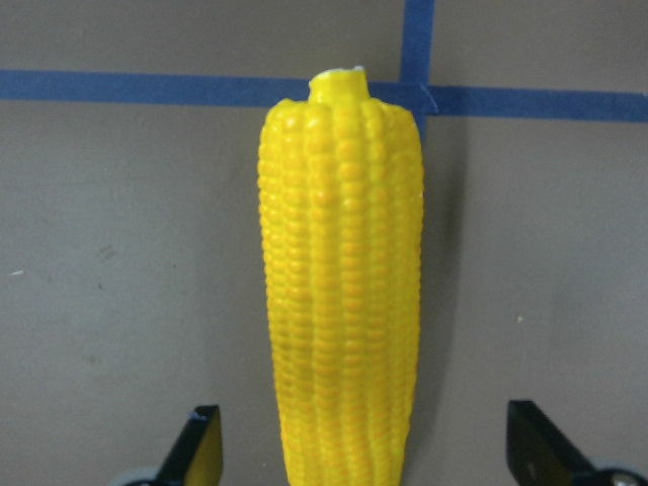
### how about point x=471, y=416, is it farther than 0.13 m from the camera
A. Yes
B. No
A.

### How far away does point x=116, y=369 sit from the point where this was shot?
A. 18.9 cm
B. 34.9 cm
A.

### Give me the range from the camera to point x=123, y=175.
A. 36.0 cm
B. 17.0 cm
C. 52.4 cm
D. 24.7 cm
B.

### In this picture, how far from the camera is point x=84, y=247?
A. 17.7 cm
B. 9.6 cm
A.

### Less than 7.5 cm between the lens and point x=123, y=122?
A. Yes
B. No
B.

